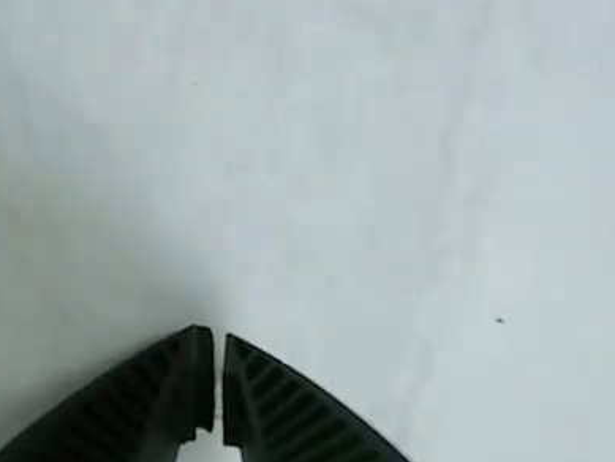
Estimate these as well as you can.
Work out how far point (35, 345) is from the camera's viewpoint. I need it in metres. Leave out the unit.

0.115

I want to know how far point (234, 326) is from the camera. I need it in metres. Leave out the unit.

0.125

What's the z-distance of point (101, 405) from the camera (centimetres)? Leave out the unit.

10.2

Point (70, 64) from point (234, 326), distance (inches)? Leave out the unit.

2.0

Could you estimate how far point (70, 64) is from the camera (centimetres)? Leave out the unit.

11.2

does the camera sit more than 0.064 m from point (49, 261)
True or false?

True

